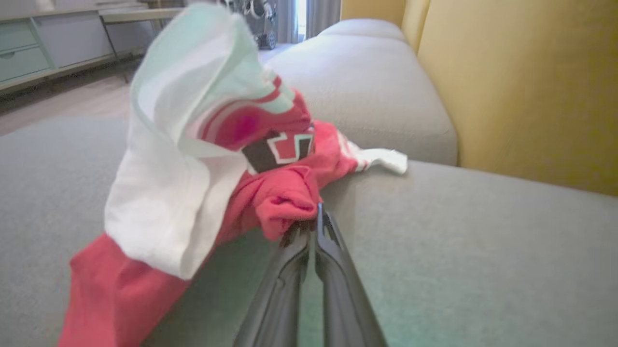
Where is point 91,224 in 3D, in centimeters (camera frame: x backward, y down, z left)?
(-18.4, 2.5, 17.4)

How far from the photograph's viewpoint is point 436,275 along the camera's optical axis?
0.153 meters

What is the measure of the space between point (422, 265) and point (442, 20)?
98.5 centimetres

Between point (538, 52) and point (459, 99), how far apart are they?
0.730 ft

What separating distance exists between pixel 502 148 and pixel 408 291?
36.9cm

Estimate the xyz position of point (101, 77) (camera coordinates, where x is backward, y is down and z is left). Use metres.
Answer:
(-1.952, -0.990, 1.780)

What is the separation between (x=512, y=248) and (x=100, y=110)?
6.336 ft

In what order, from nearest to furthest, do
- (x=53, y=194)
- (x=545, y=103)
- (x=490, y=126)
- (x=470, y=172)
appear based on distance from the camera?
(x=53, y=194), (x=470, y=172), (x=545, y=103), (x=490, y=126)

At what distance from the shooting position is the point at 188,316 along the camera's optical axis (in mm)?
132

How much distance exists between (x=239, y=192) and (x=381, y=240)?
0.366 feet

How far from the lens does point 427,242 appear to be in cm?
17.5

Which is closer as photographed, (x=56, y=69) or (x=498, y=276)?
(x=498, y=276)

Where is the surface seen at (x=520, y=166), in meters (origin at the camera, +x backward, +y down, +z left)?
(-0.370, -0.042, -0.337)

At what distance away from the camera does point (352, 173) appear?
0.250 m

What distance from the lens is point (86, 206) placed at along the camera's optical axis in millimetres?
202

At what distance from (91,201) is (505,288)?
0.330 m

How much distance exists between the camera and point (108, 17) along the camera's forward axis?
1523 millimetres

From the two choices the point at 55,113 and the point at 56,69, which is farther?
the point at 56,69

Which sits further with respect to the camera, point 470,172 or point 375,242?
point 470,172

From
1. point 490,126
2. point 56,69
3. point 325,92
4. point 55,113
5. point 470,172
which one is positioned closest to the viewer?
point 470,172

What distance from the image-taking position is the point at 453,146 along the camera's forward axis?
1.498ft

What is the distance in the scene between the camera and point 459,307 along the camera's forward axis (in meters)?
0.137

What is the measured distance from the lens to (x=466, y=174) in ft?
0.863
